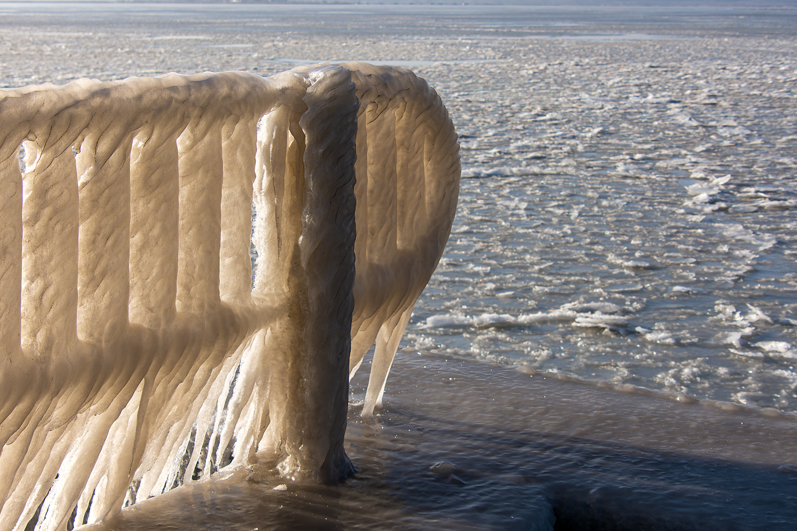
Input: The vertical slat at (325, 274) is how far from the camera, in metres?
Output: 3.012
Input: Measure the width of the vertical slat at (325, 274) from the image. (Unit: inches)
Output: 5.2
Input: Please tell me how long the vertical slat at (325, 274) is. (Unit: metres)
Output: 1.070
